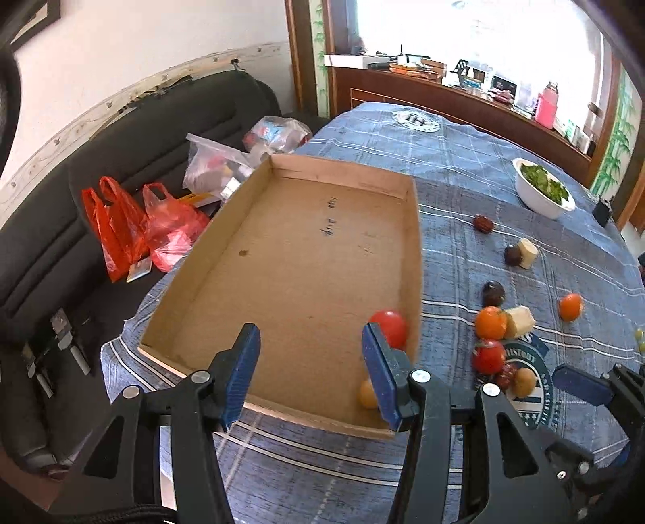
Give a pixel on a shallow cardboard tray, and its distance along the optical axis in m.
411,242, 0.25 m
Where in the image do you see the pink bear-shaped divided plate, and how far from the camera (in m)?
Not in the image.
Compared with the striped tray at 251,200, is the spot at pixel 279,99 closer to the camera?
No striped tray in view.
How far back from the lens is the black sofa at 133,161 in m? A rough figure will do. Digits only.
0.72
